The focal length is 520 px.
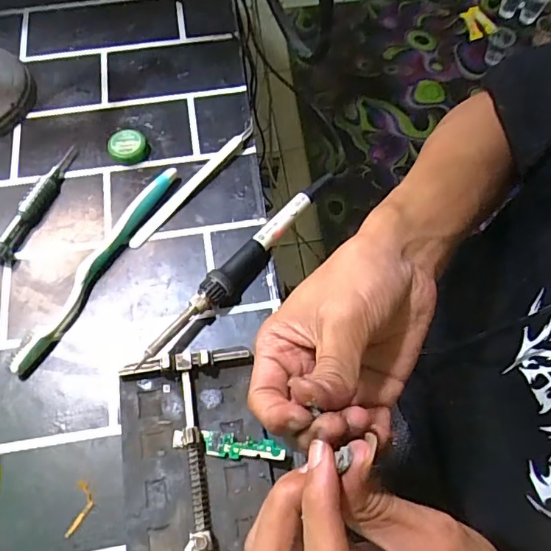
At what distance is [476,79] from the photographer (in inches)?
58.61

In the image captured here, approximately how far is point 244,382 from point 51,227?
7.71 inches

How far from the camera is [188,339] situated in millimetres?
359

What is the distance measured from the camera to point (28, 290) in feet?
1.24

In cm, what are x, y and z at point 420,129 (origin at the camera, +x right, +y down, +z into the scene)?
(40.1, -40.3, 142.2)

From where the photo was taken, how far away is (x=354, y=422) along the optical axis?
0.21 m

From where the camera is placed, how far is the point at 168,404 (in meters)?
0.33

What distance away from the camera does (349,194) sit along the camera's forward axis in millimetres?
1349

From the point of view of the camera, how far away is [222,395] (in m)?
0.34

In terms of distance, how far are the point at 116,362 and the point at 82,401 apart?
1.27 inches

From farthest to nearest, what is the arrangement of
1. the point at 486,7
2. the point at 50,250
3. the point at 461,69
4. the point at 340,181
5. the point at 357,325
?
1. the point at 486,7
2. the point at 461,69
3. the point at 340,181
4. the point at 50,250
5. the point at 357,325

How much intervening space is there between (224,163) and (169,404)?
199mm

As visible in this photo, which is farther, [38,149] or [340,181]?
[340,181]

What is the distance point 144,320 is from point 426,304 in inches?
7.74

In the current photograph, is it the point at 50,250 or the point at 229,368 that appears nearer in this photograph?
the point at 229,368

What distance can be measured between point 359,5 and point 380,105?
1.319 feet

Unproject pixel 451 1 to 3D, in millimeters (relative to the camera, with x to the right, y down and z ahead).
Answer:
(582, -903, 1700)

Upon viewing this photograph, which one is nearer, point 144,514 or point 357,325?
point 357,325

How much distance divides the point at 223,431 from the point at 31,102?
332 millimetres

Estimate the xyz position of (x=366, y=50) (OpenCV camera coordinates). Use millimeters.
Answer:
(276, -683, 1565)

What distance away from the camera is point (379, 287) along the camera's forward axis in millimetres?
247

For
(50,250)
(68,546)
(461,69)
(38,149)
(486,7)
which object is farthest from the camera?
(486,7)

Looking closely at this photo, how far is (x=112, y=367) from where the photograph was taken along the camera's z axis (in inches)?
13.70
